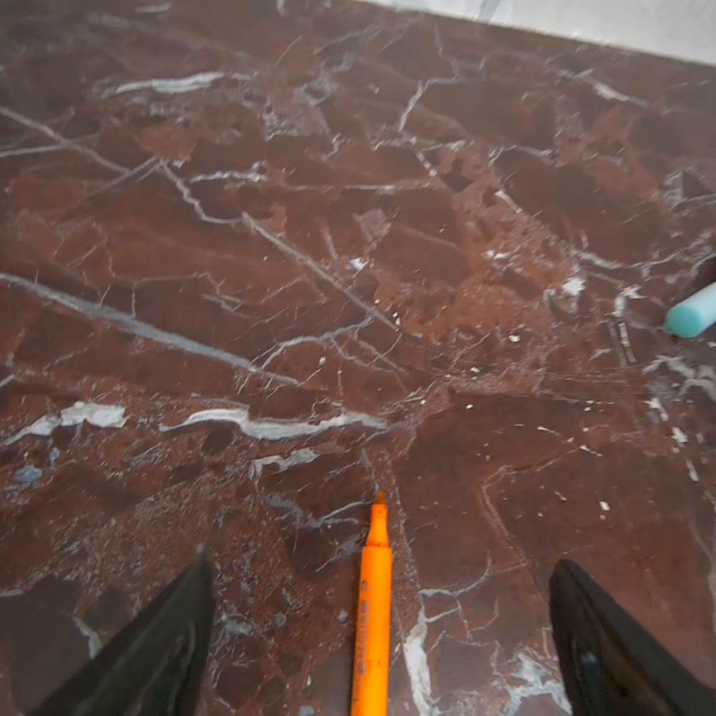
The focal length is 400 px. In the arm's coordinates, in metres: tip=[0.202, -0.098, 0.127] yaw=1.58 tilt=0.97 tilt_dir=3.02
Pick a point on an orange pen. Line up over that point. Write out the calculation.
Orange pen: at (373, 620)
Where the gripper would land: (332, 589)
Error right in the picture ≈ 0.019 m
Error up in the picture ≈ -0.011 m
Picture right, in the arm's axes = (cos(yaw), sin(yaw)) = (cos(1.58), sin(1.58)) = (-0.009, 1.000)
Picture up, in the arm's axes = (-sin(yaw), cos(yaw)) = (-1.000, -0.009)
Move = error right × picture right + error up × picture up = 0.019 × (-0.009, 1.000) + (-0.011) × (-1.000, -0.009) = (0.011, 0.019) m
Target = tip + move = (0.202, -0.098) + (0.011, 0.019) = (0.213, -0.079) m
Length of the move = √(0.011² + 0.019²) = 0.022 m
Already lined up (within 0.02 m)? 0.022 ≥ 0.02, so no
